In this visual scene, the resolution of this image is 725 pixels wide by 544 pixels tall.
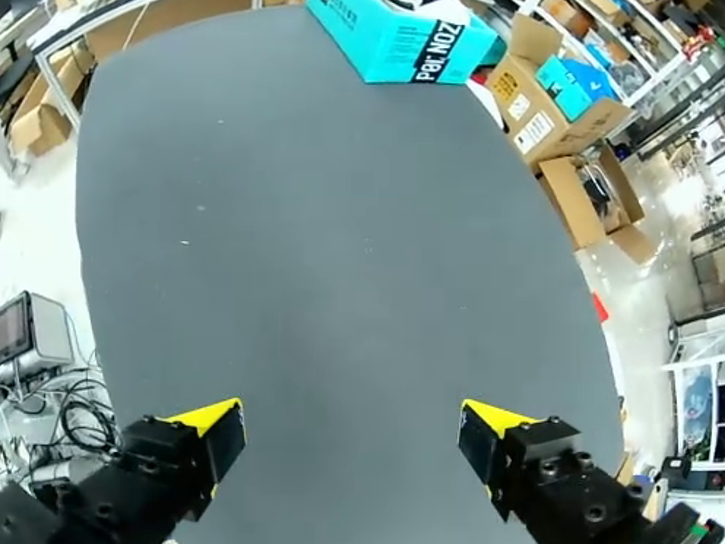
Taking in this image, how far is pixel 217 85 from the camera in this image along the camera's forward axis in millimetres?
372

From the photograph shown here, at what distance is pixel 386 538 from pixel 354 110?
1.846 ft

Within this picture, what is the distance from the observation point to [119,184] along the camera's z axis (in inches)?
11.52

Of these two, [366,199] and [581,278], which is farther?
[581,278]

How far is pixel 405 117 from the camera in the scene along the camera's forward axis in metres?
0.431

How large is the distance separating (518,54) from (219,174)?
5.182ft

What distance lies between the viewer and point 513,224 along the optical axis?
0.419 metres

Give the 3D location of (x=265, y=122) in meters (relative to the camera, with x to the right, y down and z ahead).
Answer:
(-0.129, -0.205, 0.367)

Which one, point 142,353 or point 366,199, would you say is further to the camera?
point 366,199

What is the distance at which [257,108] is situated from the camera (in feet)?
1.222

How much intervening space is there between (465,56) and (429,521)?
69.7 cm

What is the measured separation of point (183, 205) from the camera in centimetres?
30.7

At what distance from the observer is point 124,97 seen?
33.1 cm

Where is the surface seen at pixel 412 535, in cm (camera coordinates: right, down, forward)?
(6.4, 30.3, 25.4)

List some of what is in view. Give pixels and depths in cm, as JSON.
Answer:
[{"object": "shoebox", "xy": [405, 25], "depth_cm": 32.9}]

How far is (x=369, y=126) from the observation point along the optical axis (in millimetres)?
405

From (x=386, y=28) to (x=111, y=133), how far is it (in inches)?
16.81

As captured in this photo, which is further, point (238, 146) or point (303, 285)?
point (238, 146)
